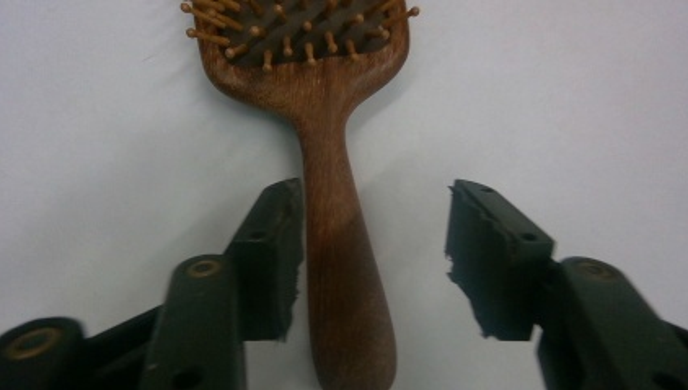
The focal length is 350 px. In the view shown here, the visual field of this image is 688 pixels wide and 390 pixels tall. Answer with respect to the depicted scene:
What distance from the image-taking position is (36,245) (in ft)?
0.444

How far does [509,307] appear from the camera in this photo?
7.4 centimetres

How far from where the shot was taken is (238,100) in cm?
13.3

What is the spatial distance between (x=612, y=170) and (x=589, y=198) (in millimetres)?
17

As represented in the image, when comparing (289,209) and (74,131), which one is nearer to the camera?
(289,209)

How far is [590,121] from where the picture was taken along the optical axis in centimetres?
15.6

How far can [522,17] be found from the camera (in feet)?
0.518

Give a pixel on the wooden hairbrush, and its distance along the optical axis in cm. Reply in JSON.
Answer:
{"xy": [330, 186], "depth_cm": 11.2}

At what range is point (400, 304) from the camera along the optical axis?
14.3cm

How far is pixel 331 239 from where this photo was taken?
4.26 inches

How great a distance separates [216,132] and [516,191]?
0.421 feet

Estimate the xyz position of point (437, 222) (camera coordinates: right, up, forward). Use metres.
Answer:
(0.039, -0.012, 0.147)

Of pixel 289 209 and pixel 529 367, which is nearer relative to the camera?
pixel 289 209

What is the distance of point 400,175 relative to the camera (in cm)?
14.8

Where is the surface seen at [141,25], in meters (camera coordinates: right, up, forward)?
(-0.085, 0.071, 0.146)

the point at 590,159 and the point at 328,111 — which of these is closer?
the point at 328,111

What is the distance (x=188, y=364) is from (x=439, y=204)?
0.388 ft

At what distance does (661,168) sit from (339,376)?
0.165 meters
